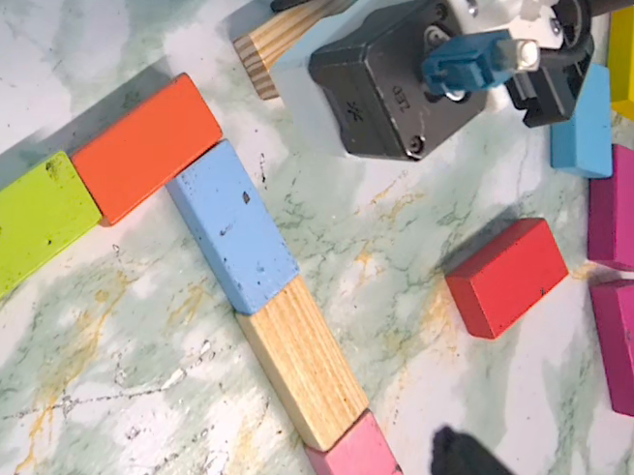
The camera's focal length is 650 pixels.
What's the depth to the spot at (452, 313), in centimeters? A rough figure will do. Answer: 35 cm
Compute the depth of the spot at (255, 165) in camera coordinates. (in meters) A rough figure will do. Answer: 0.29 m
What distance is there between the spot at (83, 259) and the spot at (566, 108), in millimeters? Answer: 174 mm
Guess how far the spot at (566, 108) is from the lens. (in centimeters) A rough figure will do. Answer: 24 cm
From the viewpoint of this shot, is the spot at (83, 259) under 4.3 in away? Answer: No
